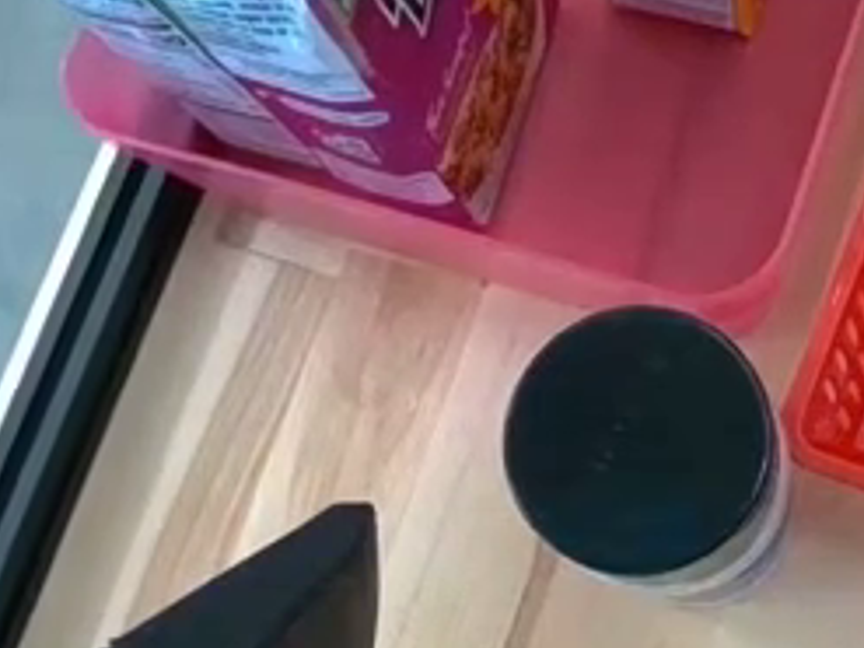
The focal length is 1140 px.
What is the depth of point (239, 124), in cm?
28.4
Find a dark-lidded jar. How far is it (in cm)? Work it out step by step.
Location: (641, 450)
Opposite edges: (510, 410), (784, 483)
Apparent size = √((784 - 510)² + (483 - 410)²) = 284 px
True size ≈ 4.6 cm
Depth = focal length · true size / apparent size = 1140 · 4.6 / 284 = 18.5 cm
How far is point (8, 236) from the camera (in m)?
1.333
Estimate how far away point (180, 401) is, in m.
0.327
